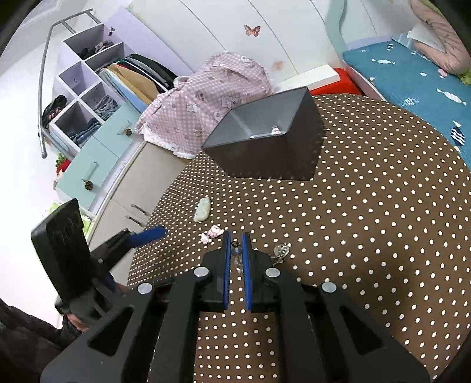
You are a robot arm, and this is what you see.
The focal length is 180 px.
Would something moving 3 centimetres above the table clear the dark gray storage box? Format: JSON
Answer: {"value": false}
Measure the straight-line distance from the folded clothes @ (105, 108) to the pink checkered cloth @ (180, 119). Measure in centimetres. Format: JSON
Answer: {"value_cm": 64.0}
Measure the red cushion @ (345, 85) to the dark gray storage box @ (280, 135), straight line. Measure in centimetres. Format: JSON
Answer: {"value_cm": 112.5}
